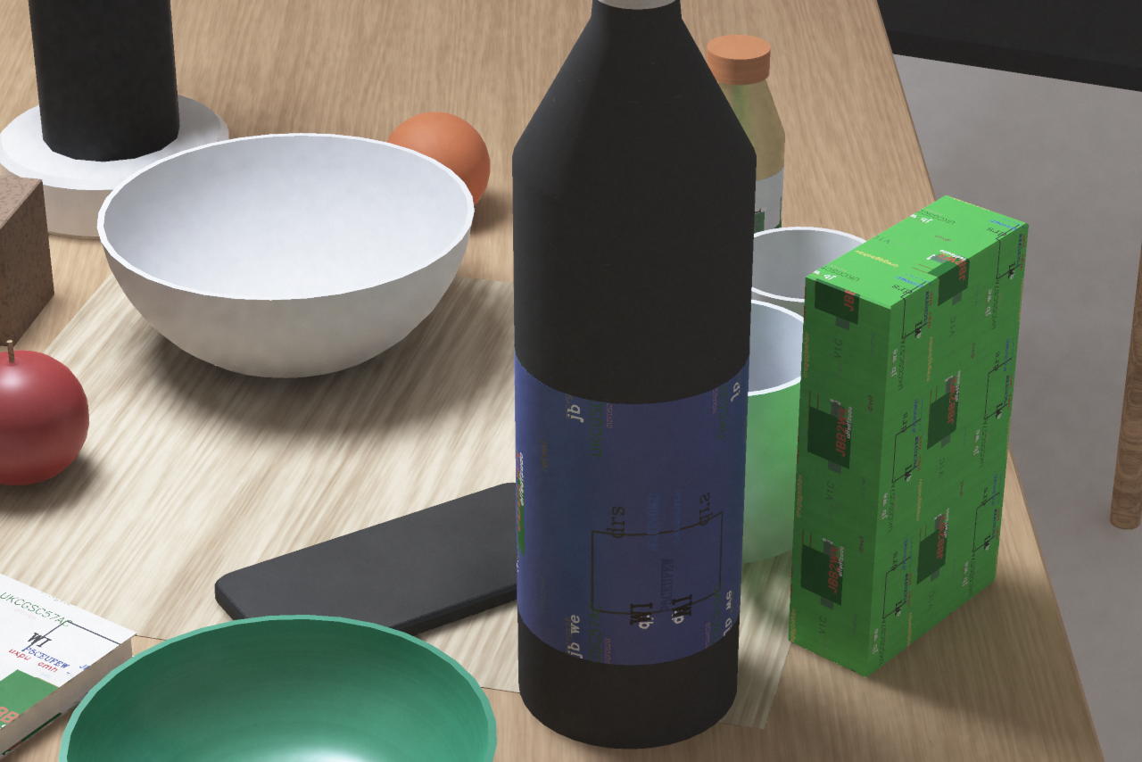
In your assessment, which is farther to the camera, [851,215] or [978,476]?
[851,215]

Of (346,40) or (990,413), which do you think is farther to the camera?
(346,40)

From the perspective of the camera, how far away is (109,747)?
1.02 metres

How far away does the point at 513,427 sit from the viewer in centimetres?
127.0

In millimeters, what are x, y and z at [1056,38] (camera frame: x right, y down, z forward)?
(412, -290, 2313)

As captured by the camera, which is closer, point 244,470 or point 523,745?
point 523,745

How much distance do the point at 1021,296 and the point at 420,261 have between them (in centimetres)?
37.1

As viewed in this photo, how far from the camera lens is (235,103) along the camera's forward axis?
1.59 metres

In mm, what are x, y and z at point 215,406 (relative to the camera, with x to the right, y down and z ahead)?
(-168, 12, 1288)

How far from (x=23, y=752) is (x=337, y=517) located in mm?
201

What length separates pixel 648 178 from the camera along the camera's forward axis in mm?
943

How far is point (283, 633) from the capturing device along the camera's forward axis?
3.478 ft

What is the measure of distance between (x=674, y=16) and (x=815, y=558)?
25.3 centimetres

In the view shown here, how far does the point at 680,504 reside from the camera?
3.305ft

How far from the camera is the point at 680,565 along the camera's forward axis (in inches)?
40.20

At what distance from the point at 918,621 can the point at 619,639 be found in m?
0.15

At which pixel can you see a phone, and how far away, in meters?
(393,569), 1.153 meters

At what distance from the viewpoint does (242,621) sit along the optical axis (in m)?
1.06
